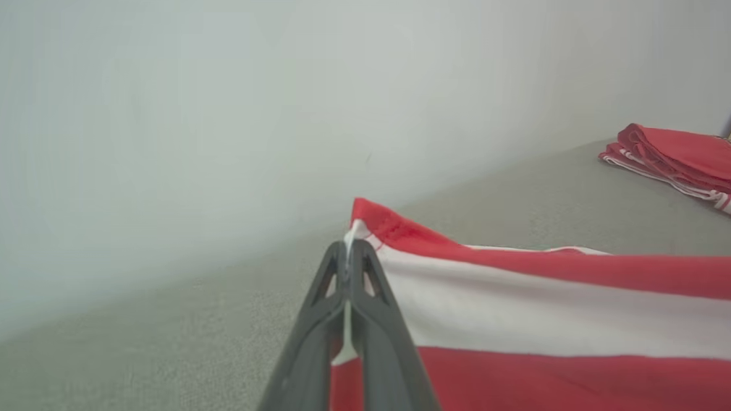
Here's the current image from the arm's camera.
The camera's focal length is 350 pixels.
**What's the distance to the spot at (499, 27) from the camera position? Give it in metres. A rough figure will do. Use a full sentence.**
Relative to the camera, the spot at (499, 27) sits at a depth of 0.57 m.

**Based on this photo, what's the distance between the spot at (57, 82) and the spot at (174, 252)? Give it in metres. A rough figure will do. Use a full sentence.**
The actual distance between the spot at (57, 82) and the spot at (174, 252) is close to 0.24 m.

**distance camera the spot at (200, 76)
Give it in metres. A rough figure will do. Use a full sentence.**
Along the camera's viewing axis, the spot at (200, 76) is 0.40 m out.

**The spot at (243, 364) nearer to the lens than the spot at (174, 252)?**
Yes

**Tell me the distance between the spot at (136, 86) and the spot at (200, 76). Give it in metres. A rough figure will do. Use a full sentence.**
The spot at (136, 86) and the spot at (200, 76) are 0.07 m apart.

